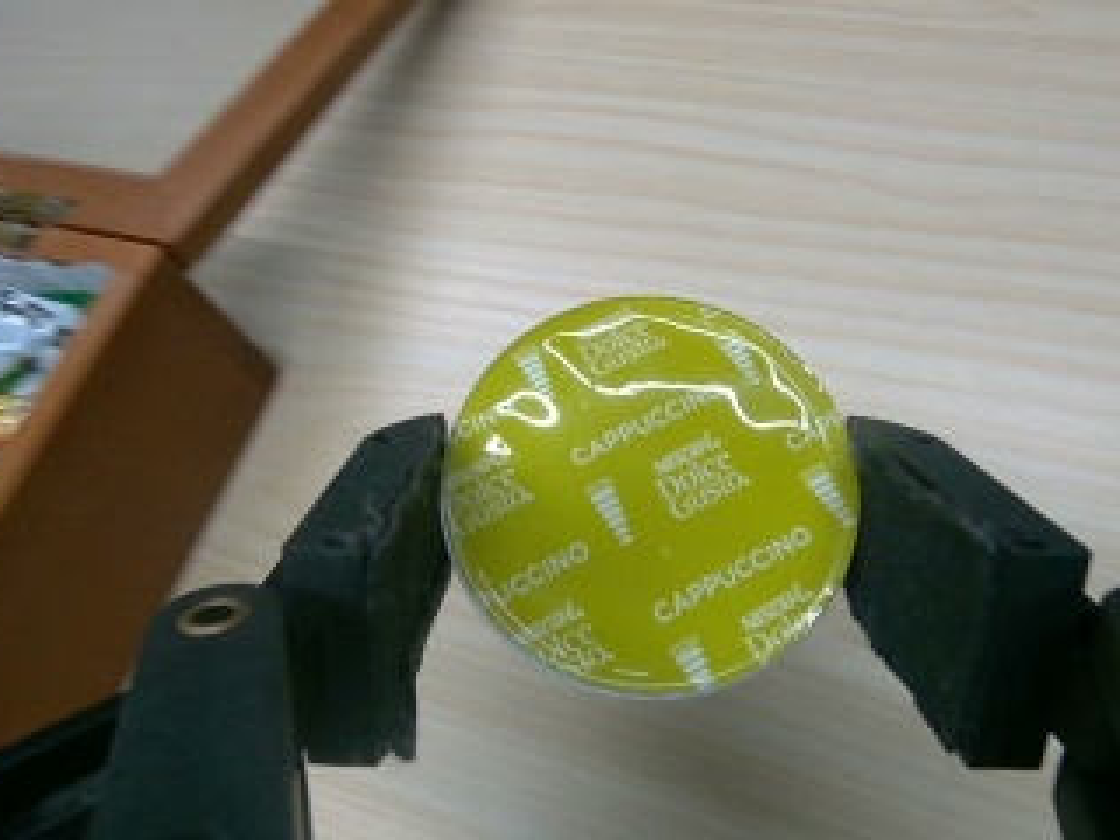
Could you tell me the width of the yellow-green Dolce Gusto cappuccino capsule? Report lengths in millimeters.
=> 46mm
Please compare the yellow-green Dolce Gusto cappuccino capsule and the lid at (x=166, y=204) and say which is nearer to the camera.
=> The yellow-green Dolce Gusto cappuccino capsule
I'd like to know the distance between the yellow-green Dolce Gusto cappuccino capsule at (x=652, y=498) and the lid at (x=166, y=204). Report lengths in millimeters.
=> 132mm
